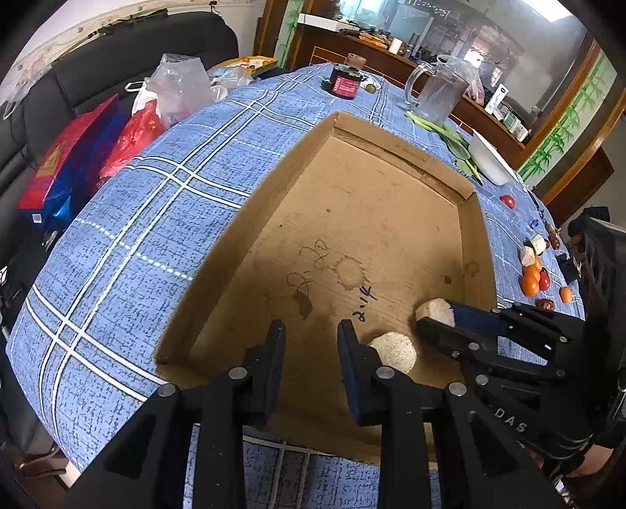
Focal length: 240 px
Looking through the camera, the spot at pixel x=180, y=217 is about 16.3 centimetres away.
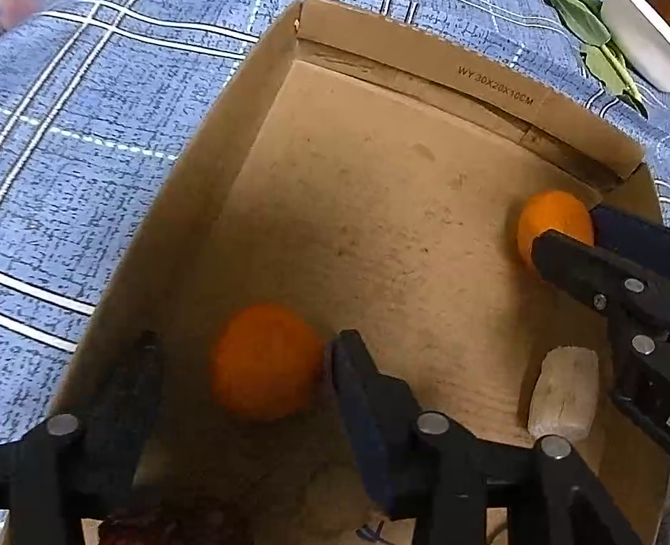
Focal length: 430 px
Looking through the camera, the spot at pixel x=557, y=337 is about 16.9 centimetres away.
